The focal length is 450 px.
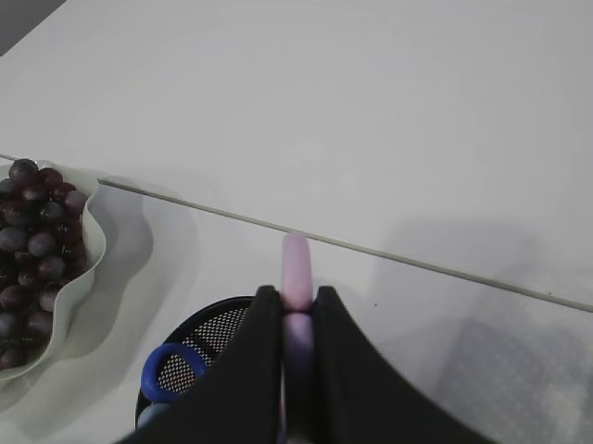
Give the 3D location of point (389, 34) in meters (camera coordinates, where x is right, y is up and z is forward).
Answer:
(0.096, 0.179, 0.483)

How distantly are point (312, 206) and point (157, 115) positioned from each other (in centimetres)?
23.0

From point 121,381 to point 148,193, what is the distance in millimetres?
173

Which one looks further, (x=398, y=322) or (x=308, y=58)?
(x=308, y=58)

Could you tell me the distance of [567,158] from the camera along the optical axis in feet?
1.098

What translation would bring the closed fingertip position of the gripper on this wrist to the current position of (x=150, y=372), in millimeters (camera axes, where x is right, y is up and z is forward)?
(-59, -43, 65)

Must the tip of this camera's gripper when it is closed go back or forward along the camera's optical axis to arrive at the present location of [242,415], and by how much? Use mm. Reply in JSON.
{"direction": "back", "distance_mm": 55}

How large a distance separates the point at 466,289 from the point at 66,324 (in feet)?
0.889

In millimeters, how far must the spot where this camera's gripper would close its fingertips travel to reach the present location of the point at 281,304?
15

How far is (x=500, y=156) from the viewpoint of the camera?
0.350 metres

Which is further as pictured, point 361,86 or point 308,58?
point 308,58

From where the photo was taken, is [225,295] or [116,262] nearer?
[225,295]

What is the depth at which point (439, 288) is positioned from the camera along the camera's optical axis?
0.296 m

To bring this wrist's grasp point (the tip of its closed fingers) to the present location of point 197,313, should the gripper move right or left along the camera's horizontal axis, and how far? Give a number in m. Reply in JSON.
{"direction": "left", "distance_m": 0.047}

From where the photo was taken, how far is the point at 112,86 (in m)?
0.550

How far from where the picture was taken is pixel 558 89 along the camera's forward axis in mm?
380

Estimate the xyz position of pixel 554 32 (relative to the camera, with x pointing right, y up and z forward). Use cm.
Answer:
(23.7, 15.9, 42.5)

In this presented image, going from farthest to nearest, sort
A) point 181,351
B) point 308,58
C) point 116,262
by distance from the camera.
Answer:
point 308,58
point 116,262
point 181,351

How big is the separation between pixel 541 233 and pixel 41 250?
0.348m

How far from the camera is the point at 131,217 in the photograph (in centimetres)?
40.8

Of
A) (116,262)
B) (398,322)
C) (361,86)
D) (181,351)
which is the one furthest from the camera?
(361,86)

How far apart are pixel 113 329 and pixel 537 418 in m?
0.281

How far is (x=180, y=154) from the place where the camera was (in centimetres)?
44.3

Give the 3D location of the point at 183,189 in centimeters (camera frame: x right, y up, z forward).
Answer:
(-10.4, 1.4, 41.4)

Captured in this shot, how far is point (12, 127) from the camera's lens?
1.800 ft

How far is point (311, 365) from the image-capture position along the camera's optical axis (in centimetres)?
9.6

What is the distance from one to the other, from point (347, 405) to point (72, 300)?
30.1cm
